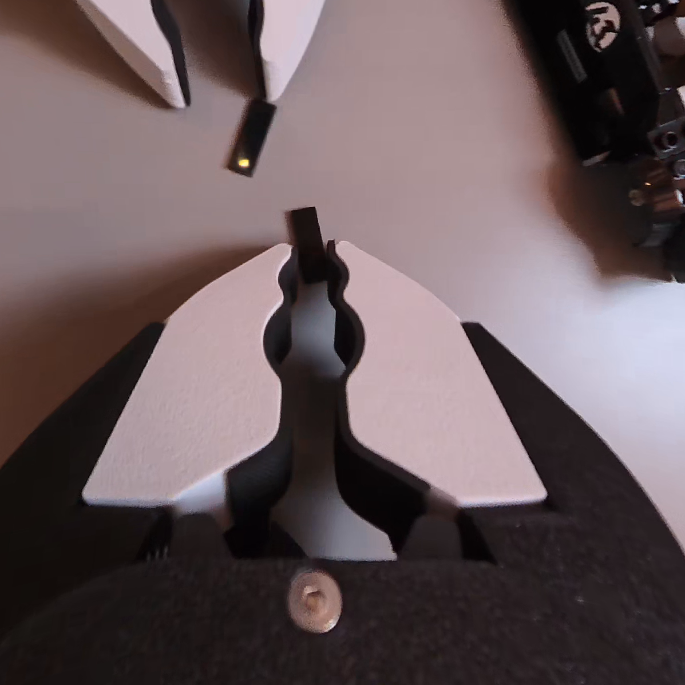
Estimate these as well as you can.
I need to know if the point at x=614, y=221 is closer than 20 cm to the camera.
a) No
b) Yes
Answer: b)
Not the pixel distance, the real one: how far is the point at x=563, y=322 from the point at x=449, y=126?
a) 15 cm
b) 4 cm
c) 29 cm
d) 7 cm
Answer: d)
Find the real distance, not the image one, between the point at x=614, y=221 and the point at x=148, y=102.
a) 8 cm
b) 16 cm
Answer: b)
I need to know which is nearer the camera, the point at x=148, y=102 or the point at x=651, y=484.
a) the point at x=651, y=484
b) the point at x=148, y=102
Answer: b)
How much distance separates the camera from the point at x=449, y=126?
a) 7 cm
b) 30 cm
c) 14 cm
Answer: c)
